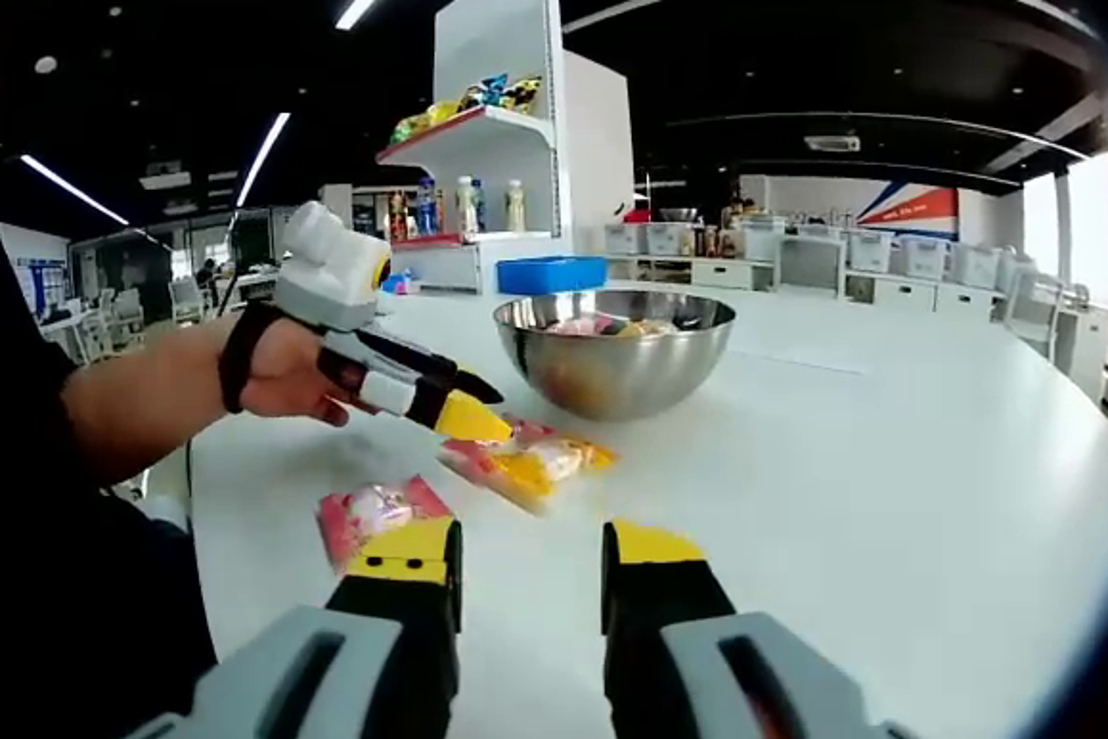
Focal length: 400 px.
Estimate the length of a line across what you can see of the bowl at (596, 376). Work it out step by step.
True size ≈ 15.3 cm
Edge pixels: (509, 355), (720, 355)
Size in pixels = 720 − 509 = 211 px
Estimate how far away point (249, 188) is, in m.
5.295
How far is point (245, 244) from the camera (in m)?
5.401
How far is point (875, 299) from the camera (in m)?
1.609
